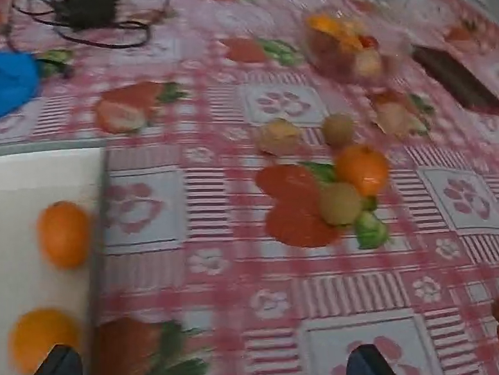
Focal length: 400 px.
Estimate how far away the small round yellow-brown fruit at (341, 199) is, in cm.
23.6
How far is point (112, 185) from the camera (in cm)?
25.6
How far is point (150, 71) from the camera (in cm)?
35.8
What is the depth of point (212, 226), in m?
0.232
